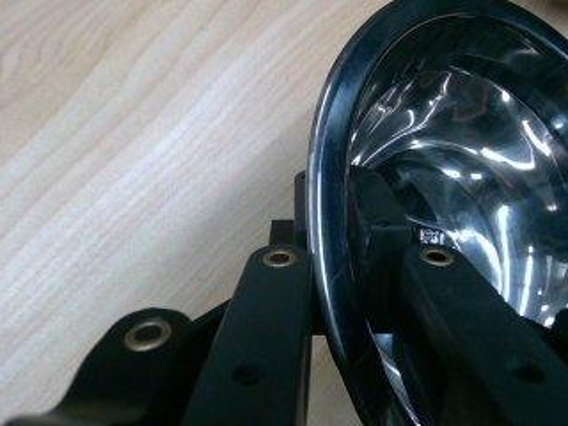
What is the distance between the spot at pixel (563, 162) and the bowl at (504, 205), measured point to point? Use centimeters.
3.0
Which is more close to camera, the spot at pixel (123, 244) or the spot at pixel (272, 31)?
spot at pixel (123, 244)
Tell me the distance from the camera to the bowl at (504, 205). Use centimeters.
16.5
Would you say the spot at pixel (364, 229) or the spot at pixel (258, 110) is farther from the camera?
spot at pixel (258, 110)
How much distance separates the camera from the spot at pixel (563, 162)? Use centimeters.
15.8
Which is nearest the camera out of the spot at pixel (252, 329) and the spot at pixel (114, 315)?
spot at pixel (252, 329)
How much is the distance from the spot at pixel (364, 229) to the spot at pixel (258, 110)? Use centimeters.
12.2
